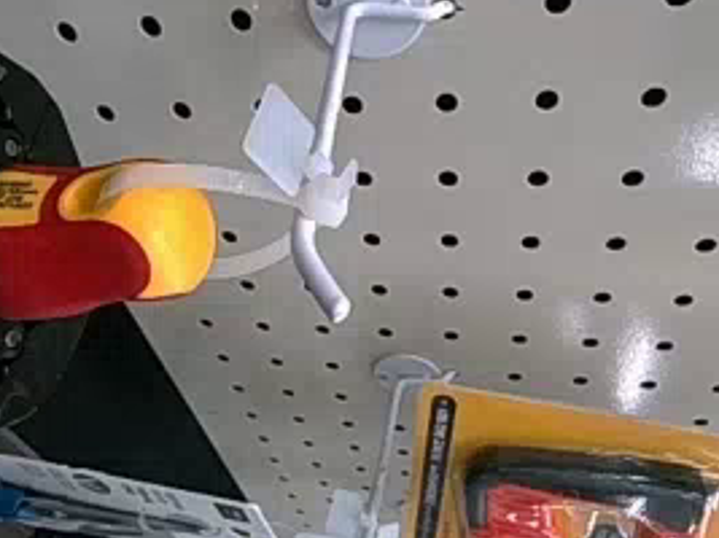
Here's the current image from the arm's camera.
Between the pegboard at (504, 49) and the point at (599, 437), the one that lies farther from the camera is the point at (599, 437).
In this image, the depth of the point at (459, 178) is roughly 195 millimeters.
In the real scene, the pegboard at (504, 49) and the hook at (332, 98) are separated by 63 millimeters, point to point.
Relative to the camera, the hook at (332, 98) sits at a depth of 125 millimeters.
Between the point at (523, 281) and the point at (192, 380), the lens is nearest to the point at (523, 281).
